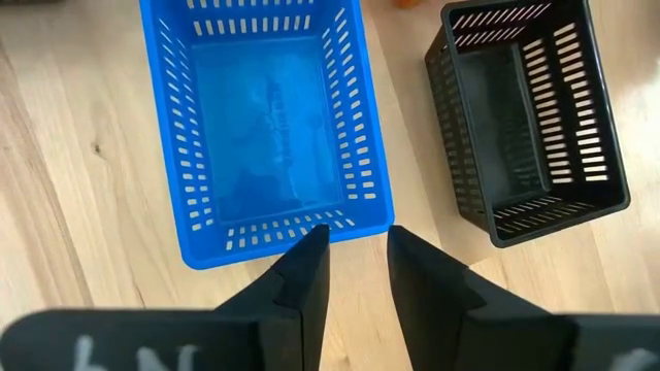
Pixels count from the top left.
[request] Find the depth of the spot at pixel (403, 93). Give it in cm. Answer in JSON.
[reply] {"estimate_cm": 25.8}
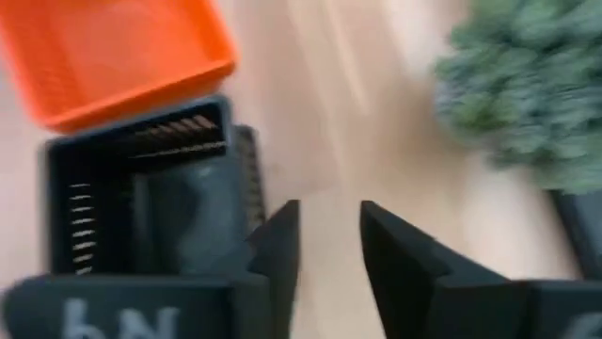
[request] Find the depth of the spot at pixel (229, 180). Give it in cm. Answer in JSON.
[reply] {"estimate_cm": 24.1}
